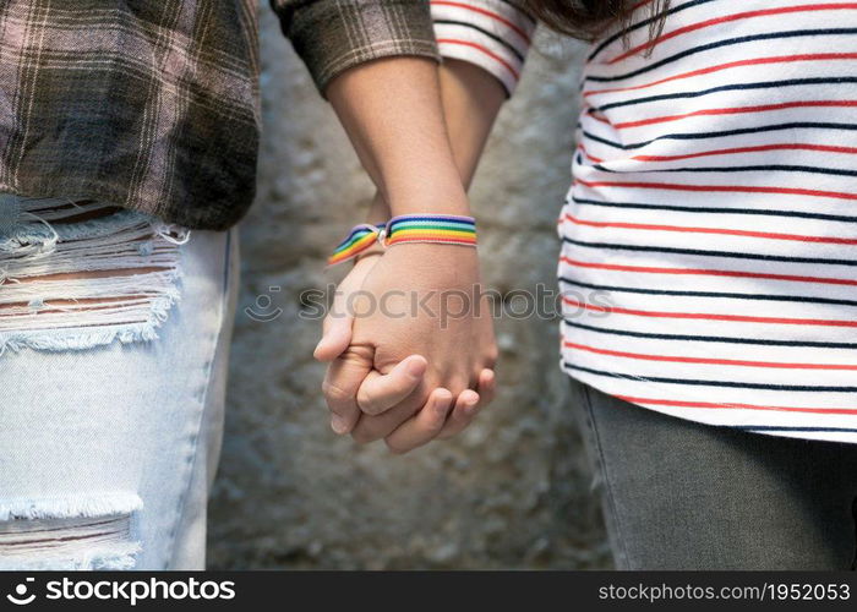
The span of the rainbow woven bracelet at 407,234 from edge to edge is 1.8 cm.
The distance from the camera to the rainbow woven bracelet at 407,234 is 81.3 cm.
